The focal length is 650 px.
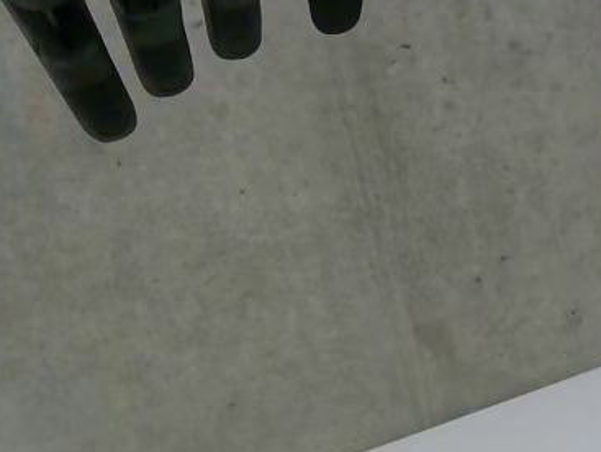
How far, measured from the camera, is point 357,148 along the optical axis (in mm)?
701

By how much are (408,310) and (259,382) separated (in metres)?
0.18

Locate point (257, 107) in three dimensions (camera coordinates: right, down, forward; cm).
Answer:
(-4.2, -12.1, 68.1)

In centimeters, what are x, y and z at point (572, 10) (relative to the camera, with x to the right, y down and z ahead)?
(31.4, -24.9, 73.7)

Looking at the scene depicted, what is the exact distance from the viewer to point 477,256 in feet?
2.39

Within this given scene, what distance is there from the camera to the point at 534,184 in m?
0.74

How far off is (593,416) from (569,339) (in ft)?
0.44

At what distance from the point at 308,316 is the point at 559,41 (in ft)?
1.40

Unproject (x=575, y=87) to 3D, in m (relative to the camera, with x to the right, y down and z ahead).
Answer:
(0.323, -0.162, 0.741)

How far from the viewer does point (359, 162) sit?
0.70 m

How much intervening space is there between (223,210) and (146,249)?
0.285ft

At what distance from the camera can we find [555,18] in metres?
0.73

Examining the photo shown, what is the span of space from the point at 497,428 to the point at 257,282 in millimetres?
305

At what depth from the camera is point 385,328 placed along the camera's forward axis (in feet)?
2.34

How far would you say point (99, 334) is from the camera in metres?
0.66

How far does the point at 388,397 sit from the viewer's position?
2.352 ft

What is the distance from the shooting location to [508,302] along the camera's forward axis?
0.74m

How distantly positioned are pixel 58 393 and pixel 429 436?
1.305 feet
